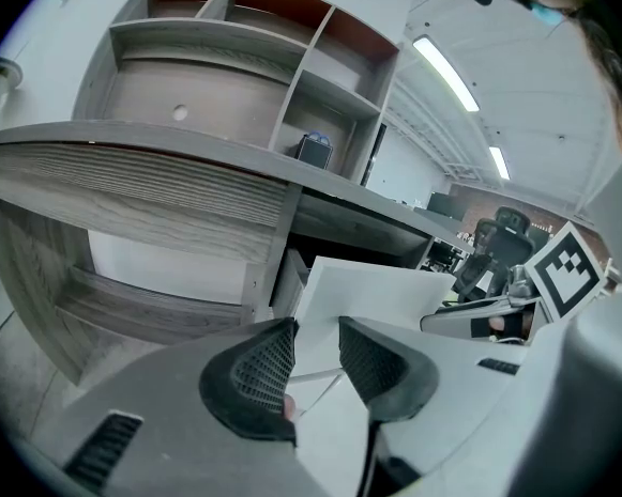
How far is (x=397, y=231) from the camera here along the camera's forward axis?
18.2 cm

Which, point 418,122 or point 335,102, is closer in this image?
point 335,102

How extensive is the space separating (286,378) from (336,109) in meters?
0.64

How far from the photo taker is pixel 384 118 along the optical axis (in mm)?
2668

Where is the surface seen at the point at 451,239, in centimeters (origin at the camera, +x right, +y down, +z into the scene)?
(15.8, -0.8, 14.7)

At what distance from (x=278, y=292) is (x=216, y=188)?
10.7 cm

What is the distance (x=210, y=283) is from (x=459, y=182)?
21.047 feet

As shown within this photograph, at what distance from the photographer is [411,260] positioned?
0.737ft

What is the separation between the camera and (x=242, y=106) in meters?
0.35

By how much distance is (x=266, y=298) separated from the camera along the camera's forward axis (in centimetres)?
15.8

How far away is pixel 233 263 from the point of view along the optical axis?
404 millimetres

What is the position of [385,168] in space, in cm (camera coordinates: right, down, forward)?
(176.1, -189.3, 333.9)

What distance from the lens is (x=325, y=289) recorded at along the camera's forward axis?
0.10m

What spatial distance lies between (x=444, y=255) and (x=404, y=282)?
9.155 ft

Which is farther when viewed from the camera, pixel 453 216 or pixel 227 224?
pixel 453 216

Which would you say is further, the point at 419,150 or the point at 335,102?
the point at 419,150

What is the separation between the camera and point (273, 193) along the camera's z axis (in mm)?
115
